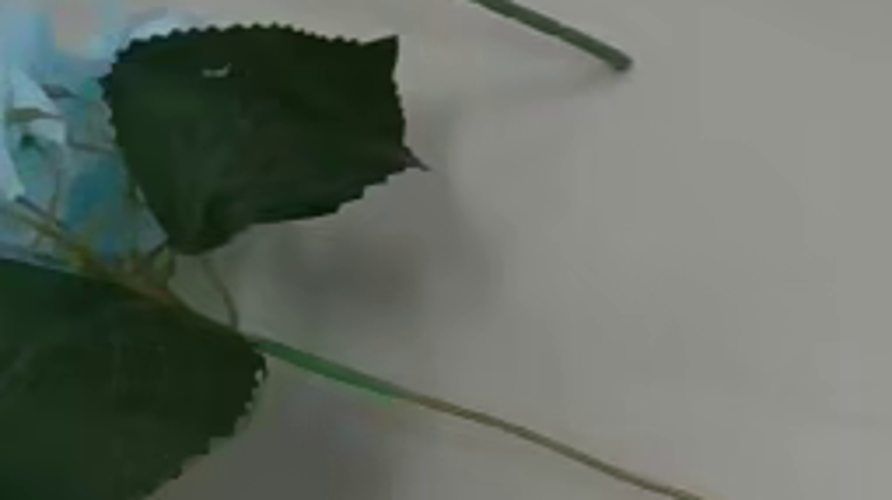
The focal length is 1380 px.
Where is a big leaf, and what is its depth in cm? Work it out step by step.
Location: (211, 138)
Edge pixels: (126, 159), (393, 86)
Span in pixels = √((393 − 126)² + (159 − 86)²) = 277 px
Physical span ≈ 7.5 cm
Distance from the camera = focal length × physical span / span in pixels = 1380 × 7.5 / 277 = 37.4 cm
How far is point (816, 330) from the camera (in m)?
0.45
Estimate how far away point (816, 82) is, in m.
0.51
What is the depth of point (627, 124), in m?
0.48
